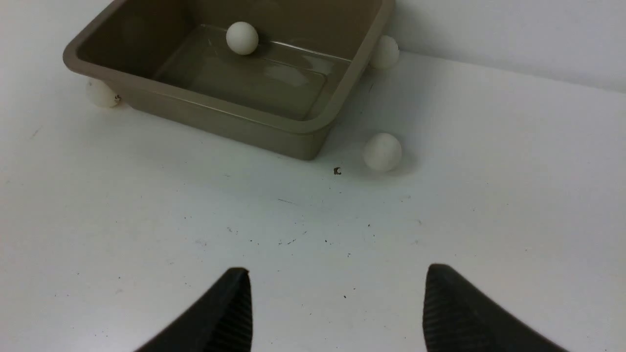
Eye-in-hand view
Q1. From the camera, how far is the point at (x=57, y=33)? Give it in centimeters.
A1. around 62.9 cm

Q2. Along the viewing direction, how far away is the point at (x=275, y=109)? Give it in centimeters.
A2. around 52.5 cm

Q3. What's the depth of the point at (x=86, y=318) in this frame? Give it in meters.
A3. around 0.396 m

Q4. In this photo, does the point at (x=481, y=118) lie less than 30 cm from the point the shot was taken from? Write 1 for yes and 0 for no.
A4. 0

